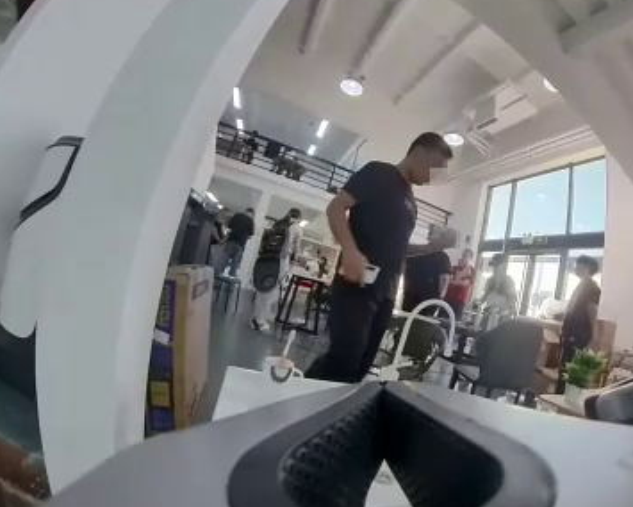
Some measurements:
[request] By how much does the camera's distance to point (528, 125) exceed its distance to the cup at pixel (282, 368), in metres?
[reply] around 3.86 m
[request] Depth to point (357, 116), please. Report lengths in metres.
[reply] around 6.43 m
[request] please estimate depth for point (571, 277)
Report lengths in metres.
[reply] around 3.62 m
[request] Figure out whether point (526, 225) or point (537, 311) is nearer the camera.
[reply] point (537, 311)
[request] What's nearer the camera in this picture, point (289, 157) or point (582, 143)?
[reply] point (582, 143)
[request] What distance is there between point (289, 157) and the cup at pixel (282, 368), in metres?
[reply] around 6.56 m
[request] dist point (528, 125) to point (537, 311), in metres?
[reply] around 4.24 m
